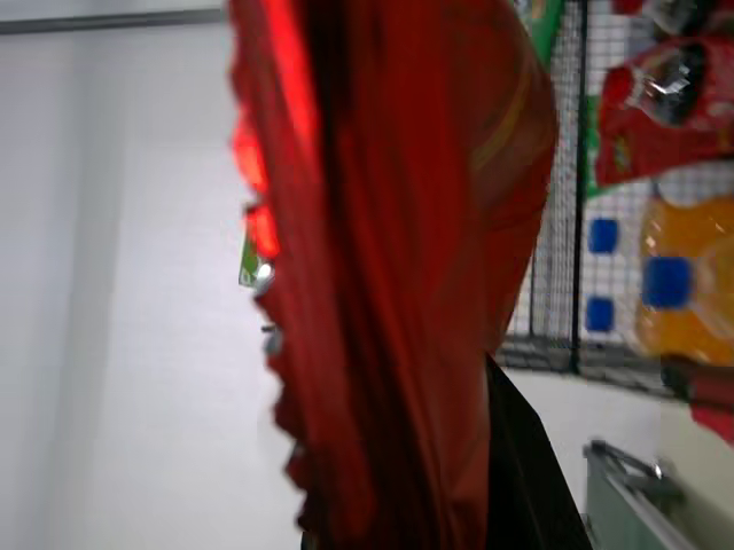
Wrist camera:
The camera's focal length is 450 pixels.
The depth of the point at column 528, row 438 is 7.0 cm.
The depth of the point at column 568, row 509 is 6.5 cm.
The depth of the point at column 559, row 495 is 6.6 cm.
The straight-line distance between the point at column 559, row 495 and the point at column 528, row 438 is 0.9 cm.
